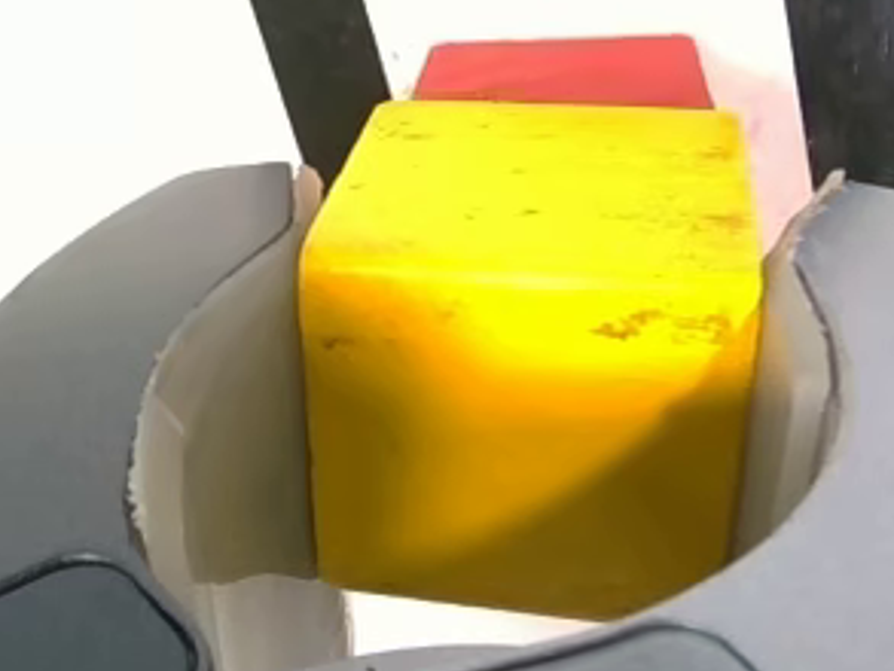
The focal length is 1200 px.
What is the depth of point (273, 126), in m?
0.200
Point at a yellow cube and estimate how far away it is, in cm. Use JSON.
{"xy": [529, 276], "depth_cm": 9.9}
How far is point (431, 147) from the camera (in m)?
0.120
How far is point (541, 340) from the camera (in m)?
0.100
